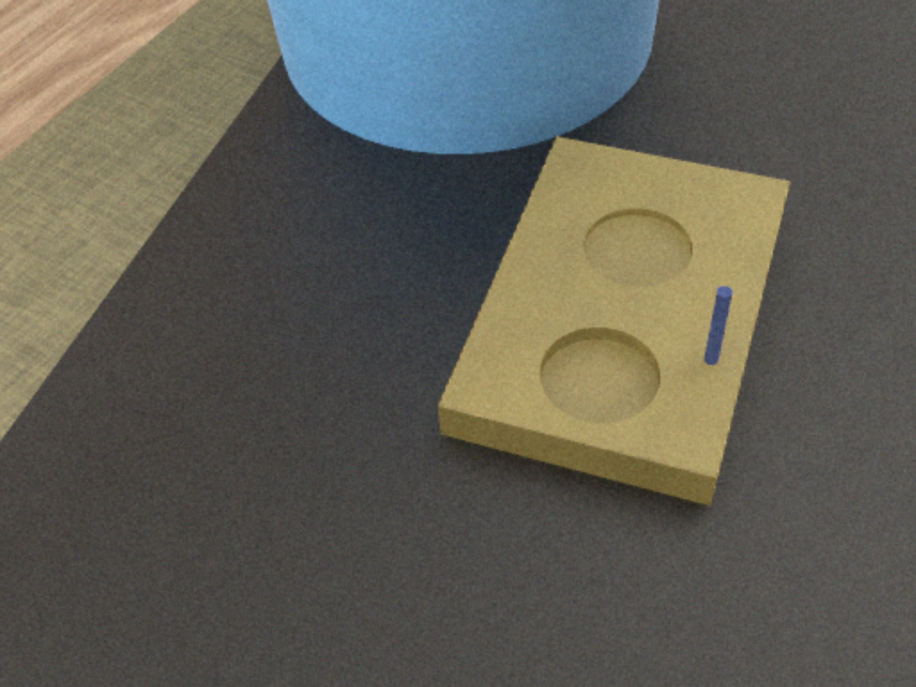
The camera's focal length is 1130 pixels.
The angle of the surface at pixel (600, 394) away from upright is 90°.
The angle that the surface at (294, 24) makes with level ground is 88°.
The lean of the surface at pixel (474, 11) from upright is 1°.
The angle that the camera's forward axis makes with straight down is 39°.
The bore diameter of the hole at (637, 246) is 3.7 centimeters.
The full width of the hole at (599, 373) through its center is 3.8 centimeters.
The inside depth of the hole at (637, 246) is 0.3 centimeters.
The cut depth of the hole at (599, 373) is 0.6 centimeters.
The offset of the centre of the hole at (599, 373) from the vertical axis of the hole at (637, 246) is 5.7 centimeters.
